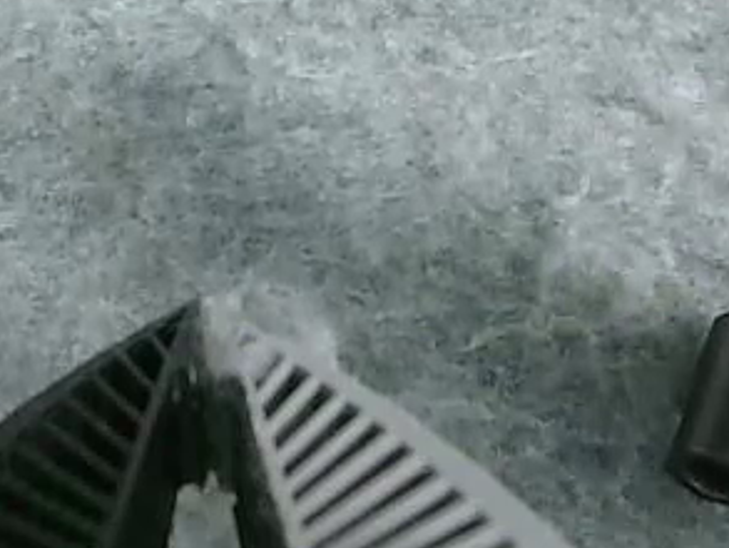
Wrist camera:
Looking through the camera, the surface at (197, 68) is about 25.7 cm away.
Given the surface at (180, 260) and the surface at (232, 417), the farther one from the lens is the surface at (180, 260).
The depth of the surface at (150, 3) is 26.5 cm.
